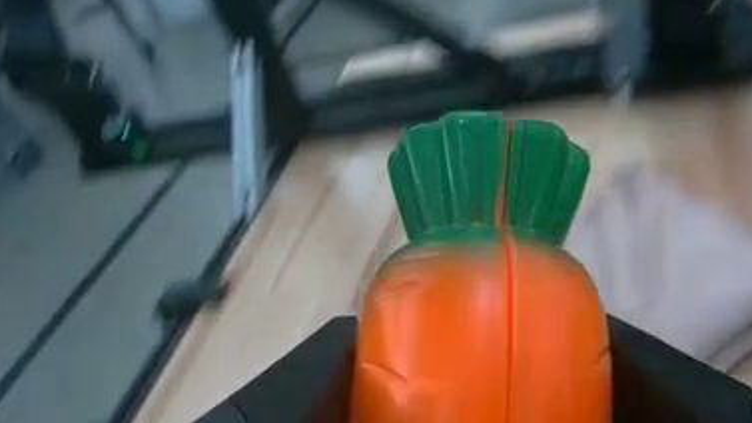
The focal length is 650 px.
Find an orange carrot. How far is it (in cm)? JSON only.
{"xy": [479, 402], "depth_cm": 7.9}
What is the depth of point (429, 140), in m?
0.102
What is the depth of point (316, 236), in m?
0.513
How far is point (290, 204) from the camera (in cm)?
56.0
